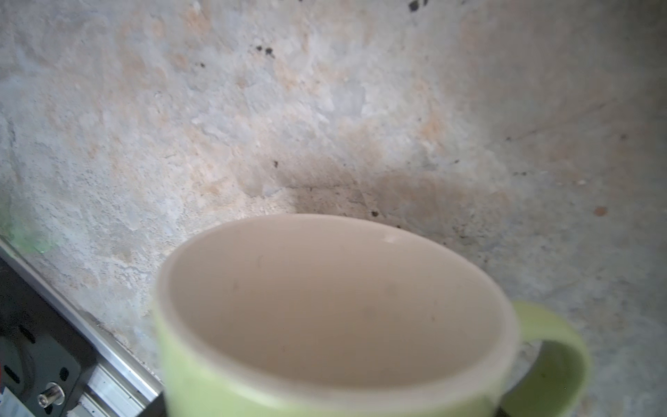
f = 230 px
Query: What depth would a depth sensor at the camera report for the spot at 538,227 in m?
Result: 0.093
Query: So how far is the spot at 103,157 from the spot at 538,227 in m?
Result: 0.218
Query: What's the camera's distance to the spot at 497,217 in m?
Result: 0.095
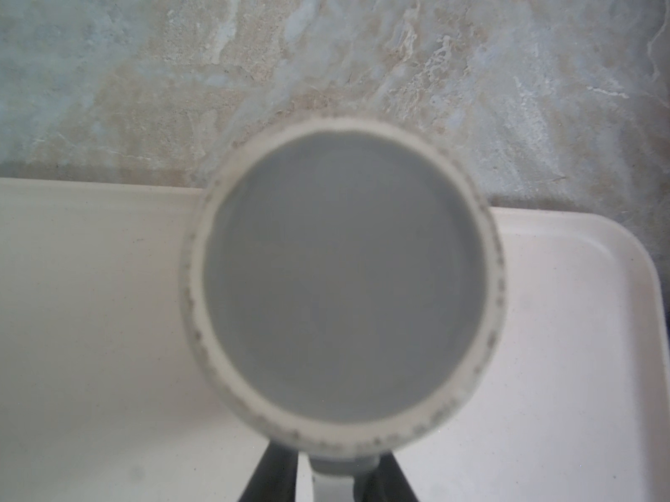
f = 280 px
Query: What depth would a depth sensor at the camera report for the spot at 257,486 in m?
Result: 0.059
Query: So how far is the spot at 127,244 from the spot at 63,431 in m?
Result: 0.088
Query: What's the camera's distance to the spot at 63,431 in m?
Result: 0.124
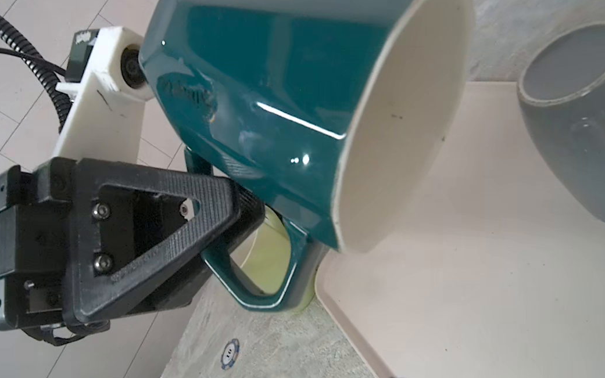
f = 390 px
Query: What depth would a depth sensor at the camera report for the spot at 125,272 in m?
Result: 0.152
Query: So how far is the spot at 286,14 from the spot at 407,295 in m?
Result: 0.305
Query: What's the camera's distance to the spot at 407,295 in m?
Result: 0.366
